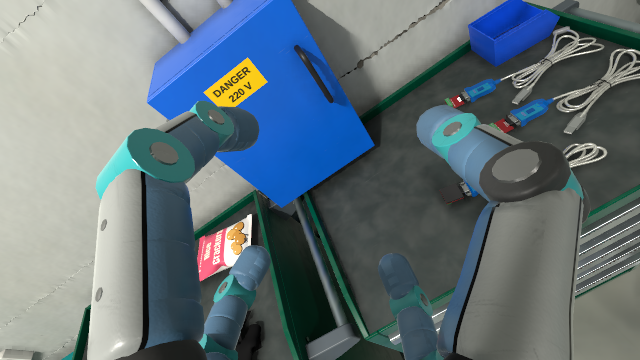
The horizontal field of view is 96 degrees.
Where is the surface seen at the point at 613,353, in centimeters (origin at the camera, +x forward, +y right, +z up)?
(91.9, 93.6, -55.3)

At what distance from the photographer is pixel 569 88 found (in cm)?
53.3

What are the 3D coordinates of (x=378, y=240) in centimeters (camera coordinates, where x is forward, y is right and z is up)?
(56.0, 11.4, -11.8)

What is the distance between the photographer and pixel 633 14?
85.7 centimetres

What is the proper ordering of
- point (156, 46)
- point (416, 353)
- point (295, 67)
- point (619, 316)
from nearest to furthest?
point (416, 353) < point (295, 67) < point (156, 46) < point (619, 316)

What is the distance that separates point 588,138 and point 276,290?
2.024 feet

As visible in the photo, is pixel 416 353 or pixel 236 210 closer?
pixel 416 353

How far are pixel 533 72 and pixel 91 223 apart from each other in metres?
1.09

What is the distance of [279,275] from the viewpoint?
626 millimetres

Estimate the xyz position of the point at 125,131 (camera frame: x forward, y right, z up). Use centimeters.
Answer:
(61.6, -41.6, 10.4)

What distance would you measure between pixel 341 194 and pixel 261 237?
230 millimetres

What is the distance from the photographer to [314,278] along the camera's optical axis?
2.589 ft

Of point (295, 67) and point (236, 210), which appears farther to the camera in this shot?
point (236, 210)

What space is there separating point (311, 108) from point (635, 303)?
1.26m

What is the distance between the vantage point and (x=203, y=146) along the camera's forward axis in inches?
2.99

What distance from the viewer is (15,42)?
0.47 m

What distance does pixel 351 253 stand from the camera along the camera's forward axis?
22.60 inches

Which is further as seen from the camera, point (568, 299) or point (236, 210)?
point (236, 210)

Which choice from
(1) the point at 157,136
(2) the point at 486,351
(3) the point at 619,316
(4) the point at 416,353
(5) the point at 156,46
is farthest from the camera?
(3) the point at 619,316

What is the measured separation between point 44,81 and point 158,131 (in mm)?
660

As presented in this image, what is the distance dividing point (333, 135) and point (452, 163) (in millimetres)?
524

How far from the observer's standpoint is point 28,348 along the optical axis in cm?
100.0

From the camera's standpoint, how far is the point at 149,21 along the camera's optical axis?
0.51 metres
